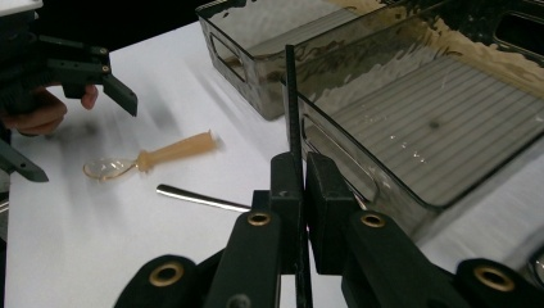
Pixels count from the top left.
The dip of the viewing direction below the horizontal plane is 50°.
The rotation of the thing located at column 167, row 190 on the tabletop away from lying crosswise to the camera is 19°.
